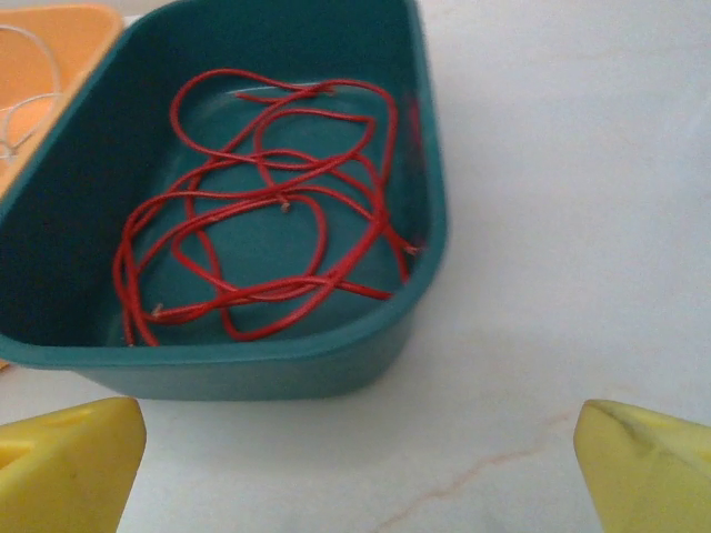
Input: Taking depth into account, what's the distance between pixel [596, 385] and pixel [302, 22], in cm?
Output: 25.7 centimeters
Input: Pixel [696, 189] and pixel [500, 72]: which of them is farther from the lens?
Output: pixel [500, 72]
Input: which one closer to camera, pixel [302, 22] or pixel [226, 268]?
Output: pixel [226, 268]
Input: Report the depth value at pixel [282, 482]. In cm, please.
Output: 15.6 centimeters
